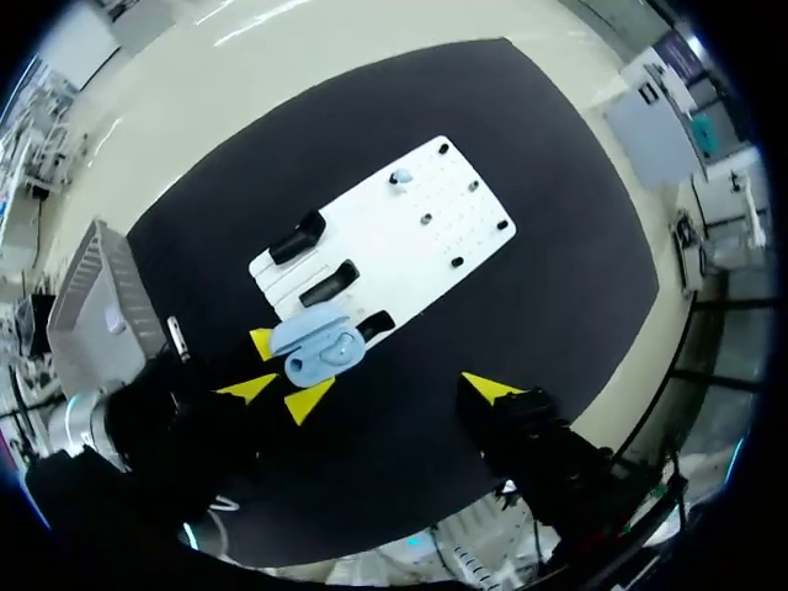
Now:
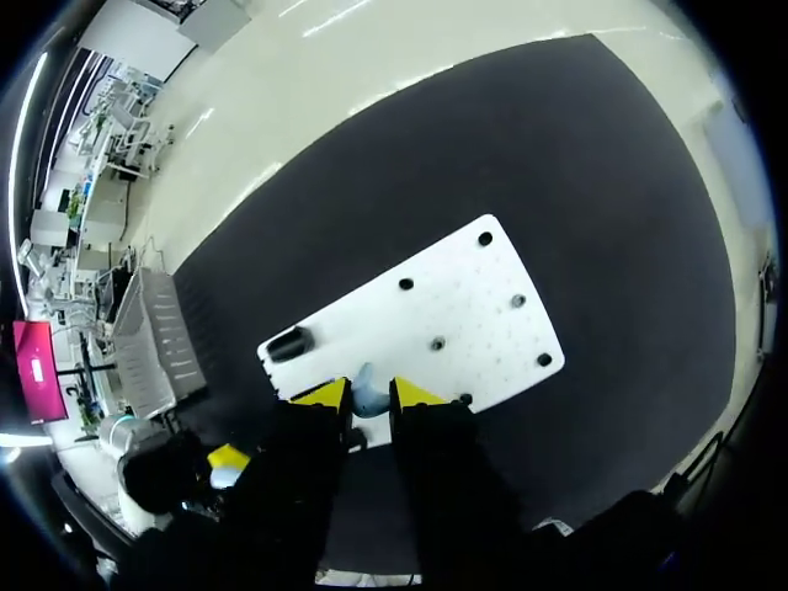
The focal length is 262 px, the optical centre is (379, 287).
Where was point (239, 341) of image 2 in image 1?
[222, 270]
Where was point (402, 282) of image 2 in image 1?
[389, 179]
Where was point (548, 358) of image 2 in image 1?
[505, 223]
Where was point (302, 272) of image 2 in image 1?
[296, 185]
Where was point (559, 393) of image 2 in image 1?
[520, 252]
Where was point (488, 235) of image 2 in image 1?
[445, 146]
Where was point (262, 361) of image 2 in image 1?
[256, 277]
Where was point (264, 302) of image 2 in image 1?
[253, 220]
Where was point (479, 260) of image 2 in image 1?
[441, 162]
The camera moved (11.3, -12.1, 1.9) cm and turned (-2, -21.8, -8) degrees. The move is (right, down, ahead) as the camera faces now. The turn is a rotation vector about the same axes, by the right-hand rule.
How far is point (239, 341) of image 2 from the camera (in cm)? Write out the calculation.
Match in image 1: (222, 270)
Lens distortion: too large to triangulate
Depth ≈ 30.6 cm
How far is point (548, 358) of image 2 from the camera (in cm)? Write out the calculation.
Match in image 1: (505, 223)
Lens distortion: too large to triangulate
Depth ≈ 19.2 cm
